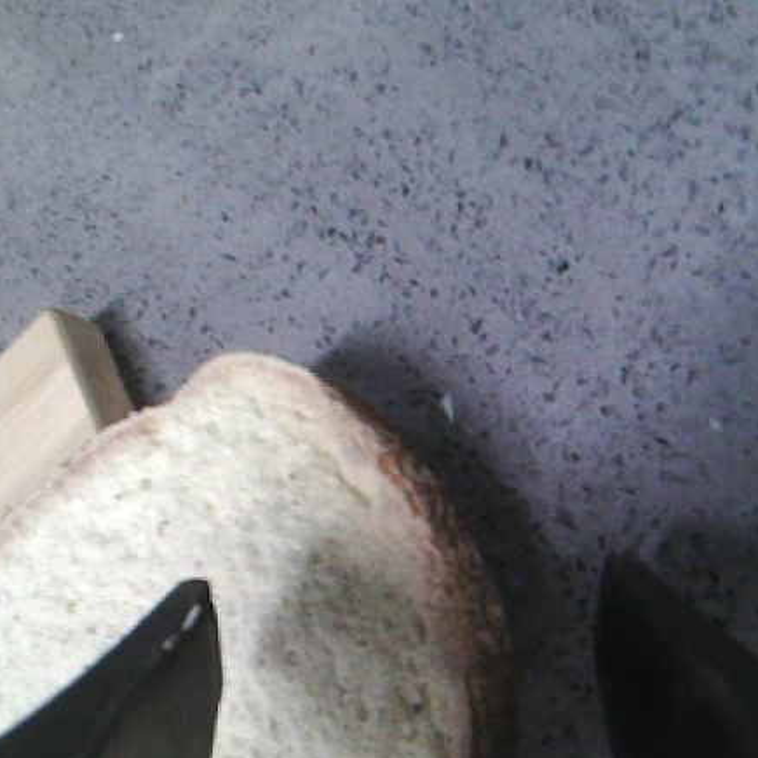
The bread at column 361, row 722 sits 2.0 centimetres from the gripper's fingertips.
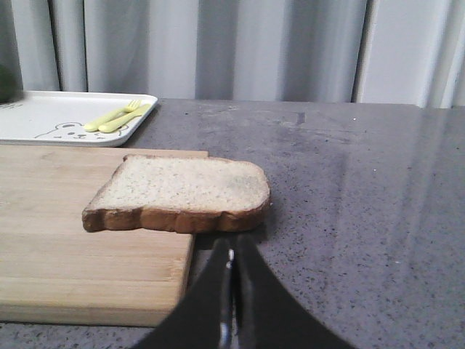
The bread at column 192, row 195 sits 17.1 centimetres from the gripper's fingertips.
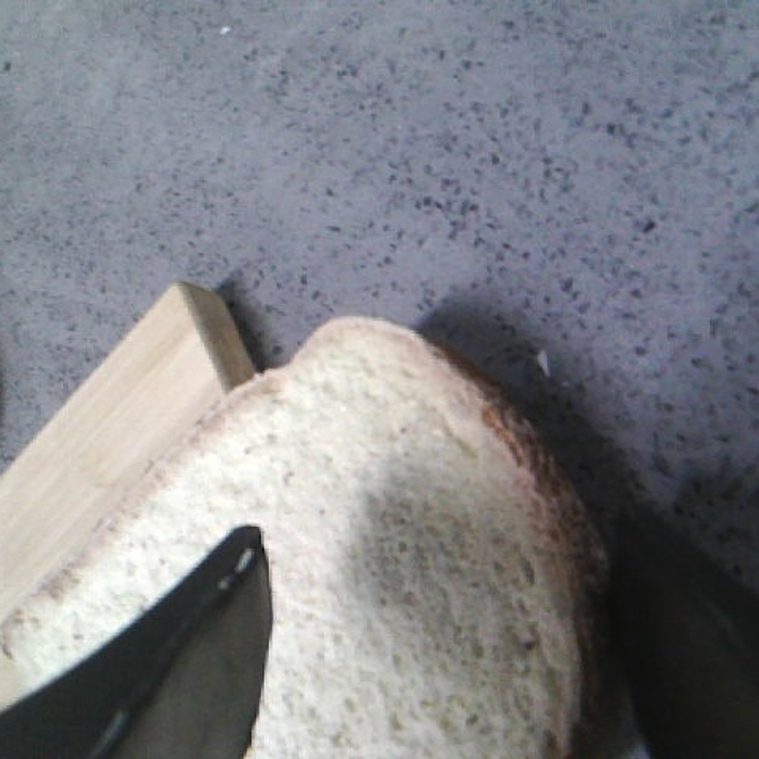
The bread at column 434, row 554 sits 1.7 centimetres from the gripper's fingertips.
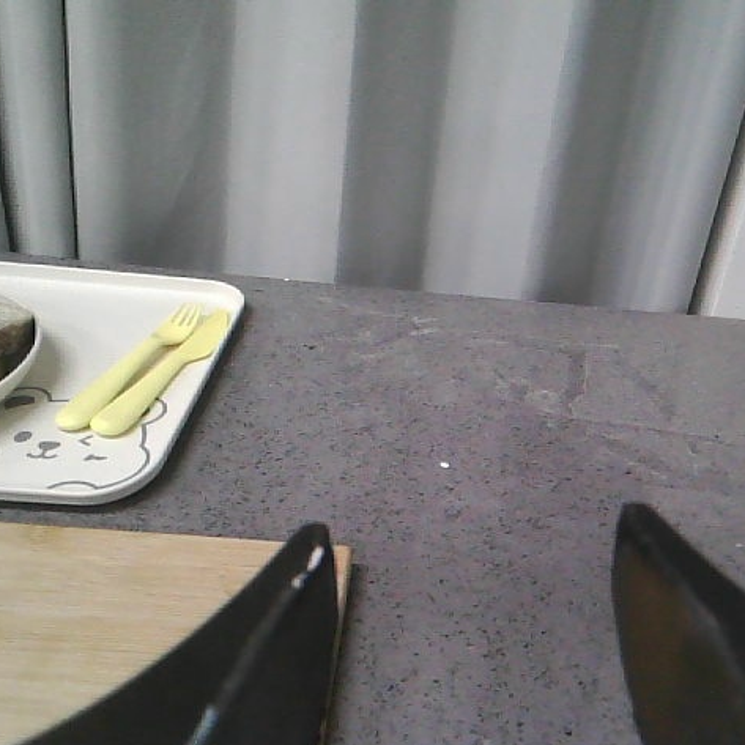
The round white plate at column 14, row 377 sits 43.5 centimetres from the gripper's fingertips.
